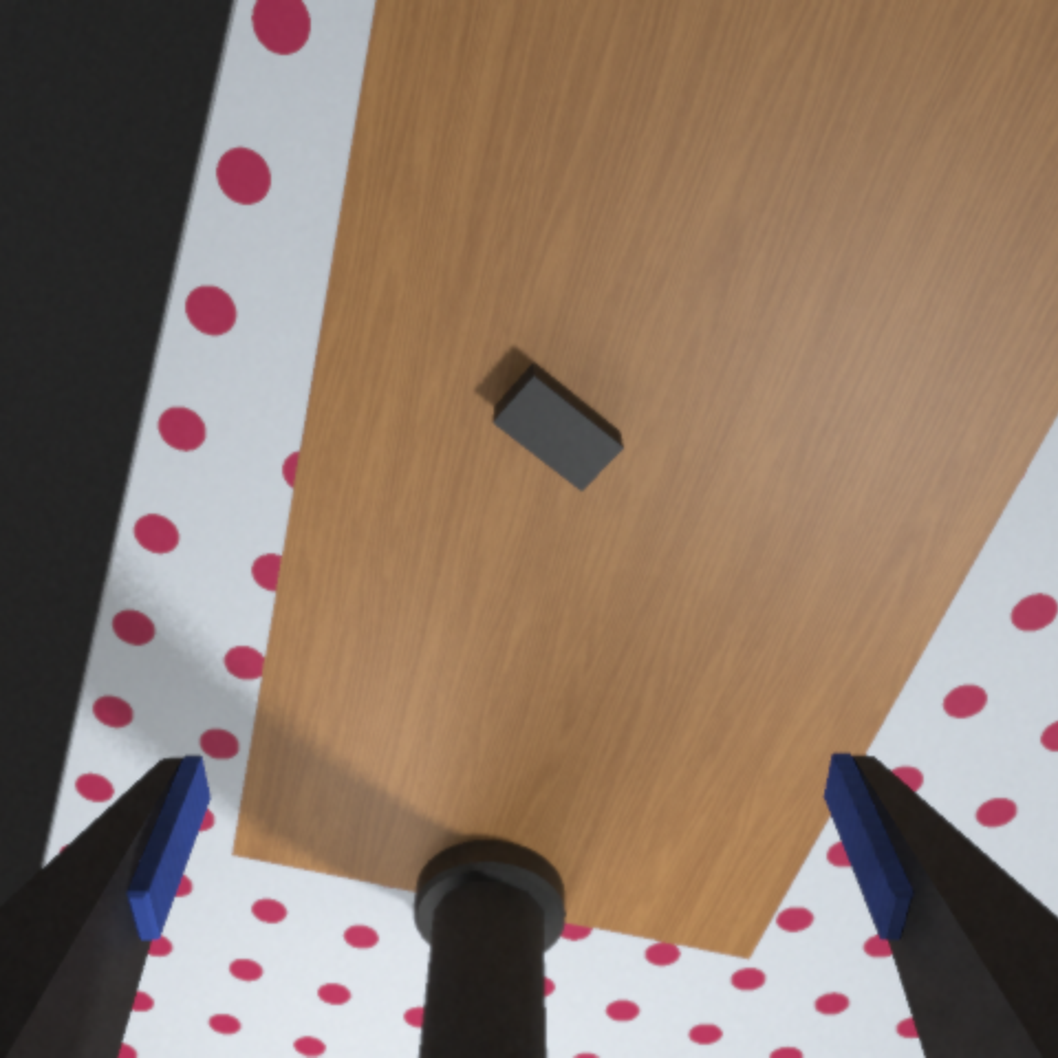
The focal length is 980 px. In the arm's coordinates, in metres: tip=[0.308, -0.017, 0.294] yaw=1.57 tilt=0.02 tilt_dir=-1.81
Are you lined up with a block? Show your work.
Block: at (558, 426)
Where the gripper would land: (523, 242)
Offset right in the image ≈ 0.015 m
Offset up in the image ≈ -0.074 m
Image right, in the arm's axes = (cos(yaw), sin(yaw)) = (cos(1.57), sin(1.57)) = (0.001, 1.000)
Image up, in the arm's axes = (-sin(yaw), cos(yaw)) = (-1.000, 0.001)
Move = offset right * image right + offset up * image up = 0.015 * (0.001, 1.000) + (-0.074) * (-1.000, 0.001) = (0.074, 0.015) m
Goal = tip + move = (0.308, -0.017) + (0.074, 0.015) = (0.382, -0.002) m
Distance to move = sqrt(0.074^2 + 0.015^2) = 0.076 m
Lined up (within 0.02 m)? 0.076 >= 0.02, so no
